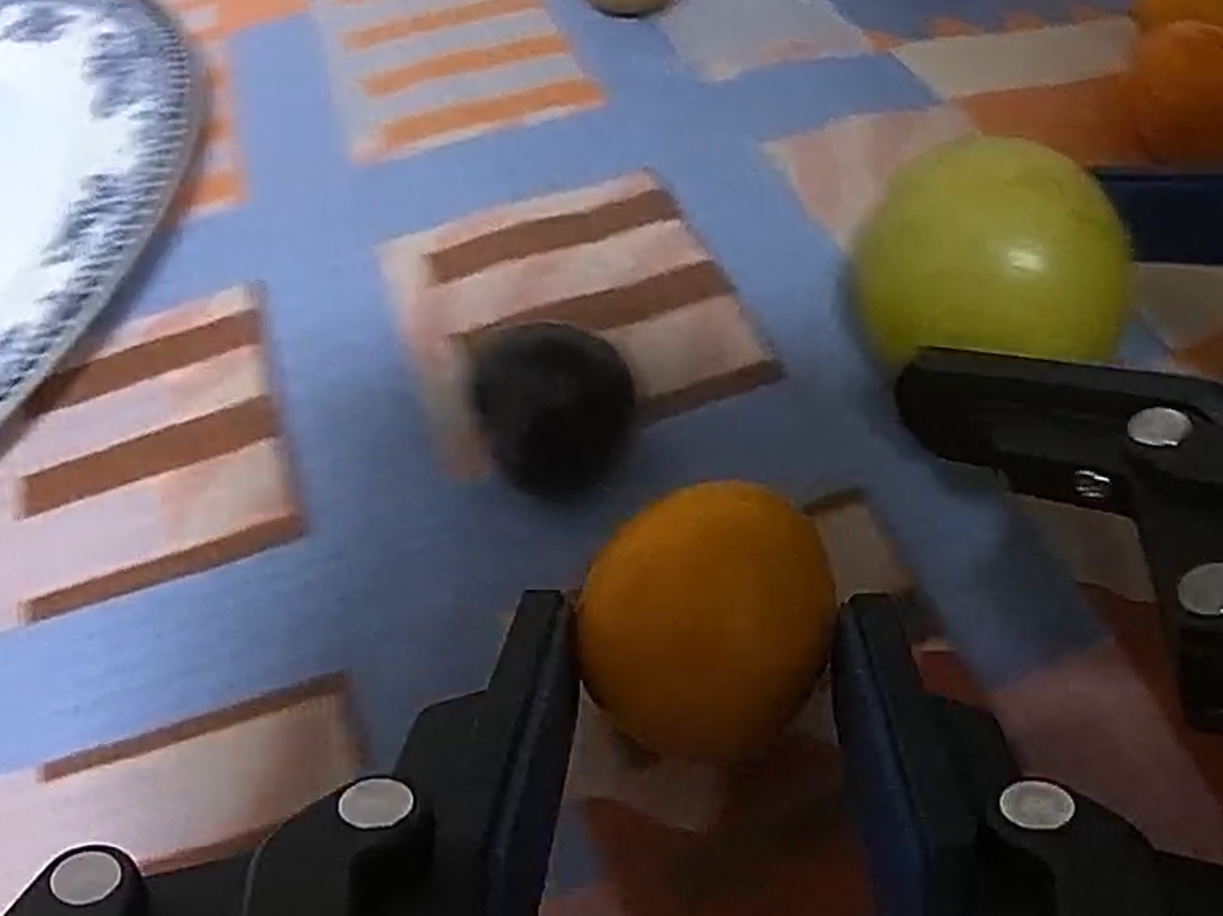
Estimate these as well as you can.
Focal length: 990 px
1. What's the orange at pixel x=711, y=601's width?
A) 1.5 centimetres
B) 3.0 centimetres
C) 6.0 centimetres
B
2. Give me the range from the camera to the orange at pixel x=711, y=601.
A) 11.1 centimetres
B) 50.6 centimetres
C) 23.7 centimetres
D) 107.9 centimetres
A
